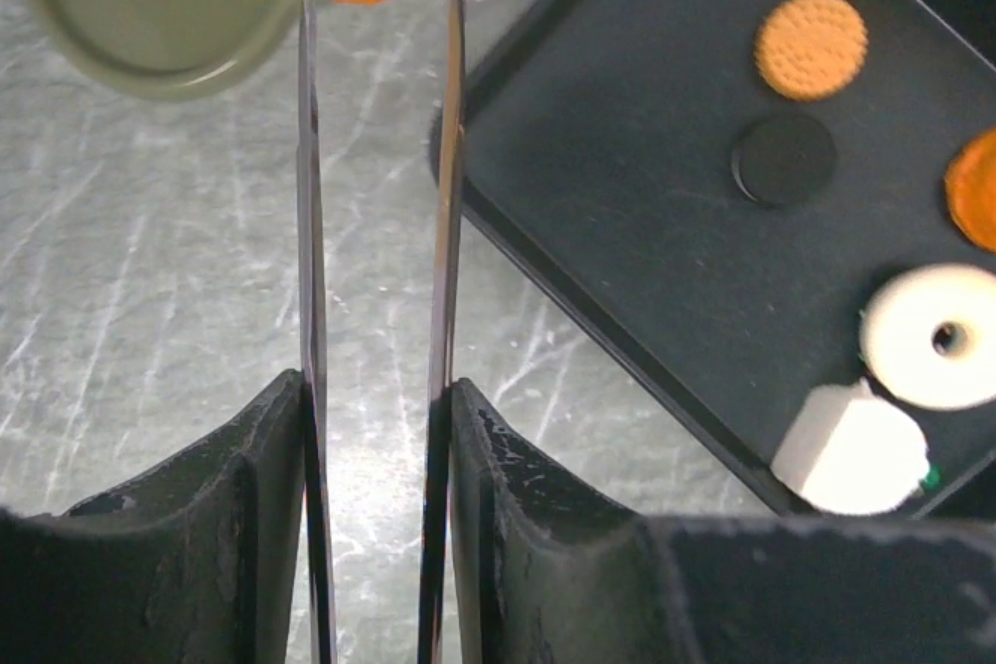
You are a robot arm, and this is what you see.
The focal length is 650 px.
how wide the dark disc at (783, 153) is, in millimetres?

Probably around 47 millimetres.

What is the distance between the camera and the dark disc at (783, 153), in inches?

Its depth is about 12 inches.

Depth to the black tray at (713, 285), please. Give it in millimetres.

I'd estimate 338 millimetres.

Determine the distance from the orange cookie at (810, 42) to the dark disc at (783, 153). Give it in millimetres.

Straight line: 54 millimetres.

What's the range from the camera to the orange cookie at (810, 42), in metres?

About 0.31 metres.

